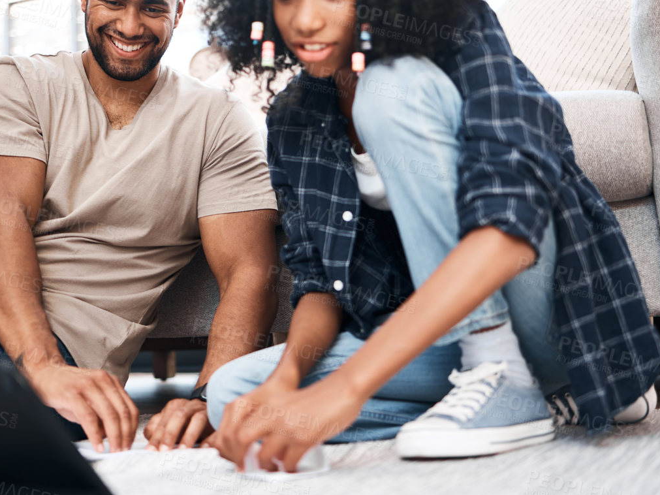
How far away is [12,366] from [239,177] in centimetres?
43

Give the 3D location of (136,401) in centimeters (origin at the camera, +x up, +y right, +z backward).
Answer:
(-34, -43, -182)

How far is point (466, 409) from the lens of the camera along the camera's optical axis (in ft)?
2.77

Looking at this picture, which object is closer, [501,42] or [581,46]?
[501,42]

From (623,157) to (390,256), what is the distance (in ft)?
1.55

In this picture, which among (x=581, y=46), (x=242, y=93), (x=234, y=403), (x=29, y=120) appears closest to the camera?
(x=234, y=403)

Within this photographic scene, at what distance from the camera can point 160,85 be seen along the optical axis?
130 cm

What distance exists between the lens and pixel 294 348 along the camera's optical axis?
2.99 ft

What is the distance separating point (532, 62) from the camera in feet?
5.39

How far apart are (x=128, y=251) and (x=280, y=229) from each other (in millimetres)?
255

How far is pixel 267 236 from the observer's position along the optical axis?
1.24 m

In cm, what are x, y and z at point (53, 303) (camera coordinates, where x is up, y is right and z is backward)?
(-8, -39, -113)

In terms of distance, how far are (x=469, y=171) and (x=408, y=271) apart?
0.25 metres

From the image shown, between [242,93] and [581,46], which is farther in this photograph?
[242,93]

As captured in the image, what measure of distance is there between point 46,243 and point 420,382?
0.58 metres

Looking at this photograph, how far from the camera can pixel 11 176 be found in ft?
3.82

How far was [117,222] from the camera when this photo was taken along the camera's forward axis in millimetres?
1203

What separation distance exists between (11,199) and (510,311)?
71 centimetres

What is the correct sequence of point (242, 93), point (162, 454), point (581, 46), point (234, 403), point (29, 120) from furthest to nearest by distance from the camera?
point (242, 93)
point (581, 46)
point (29, 120)
point (162, 454)
point (234, 403)

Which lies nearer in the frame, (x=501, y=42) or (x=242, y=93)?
(x=501, y=42)

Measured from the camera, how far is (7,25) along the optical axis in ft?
10.0

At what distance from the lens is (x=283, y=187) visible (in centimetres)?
104

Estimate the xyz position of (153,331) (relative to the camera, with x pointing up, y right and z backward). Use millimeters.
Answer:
(-143, -302, -1392)
